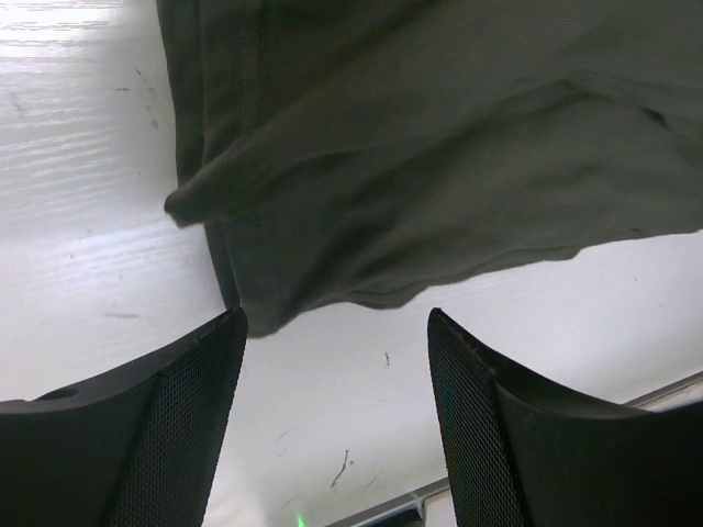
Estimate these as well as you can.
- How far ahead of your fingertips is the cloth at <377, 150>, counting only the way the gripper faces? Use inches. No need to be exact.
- 3in
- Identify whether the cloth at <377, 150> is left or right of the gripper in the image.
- right
